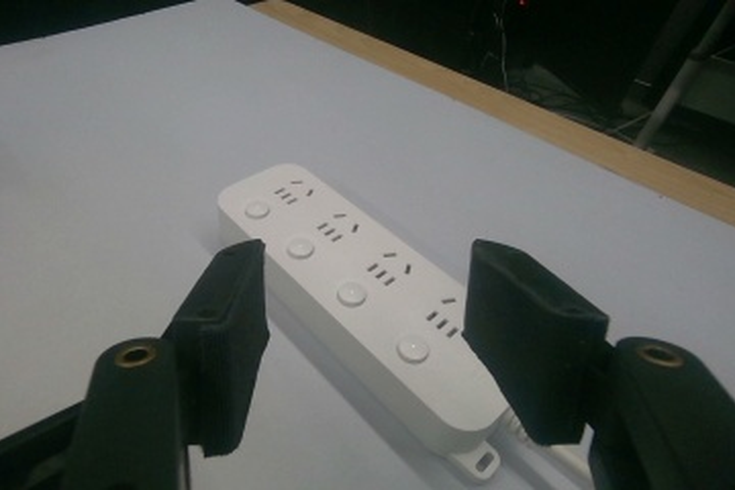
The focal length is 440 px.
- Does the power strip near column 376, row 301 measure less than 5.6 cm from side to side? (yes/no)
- No
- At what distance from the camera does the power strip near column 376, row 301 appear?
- Roughly 0.22 m
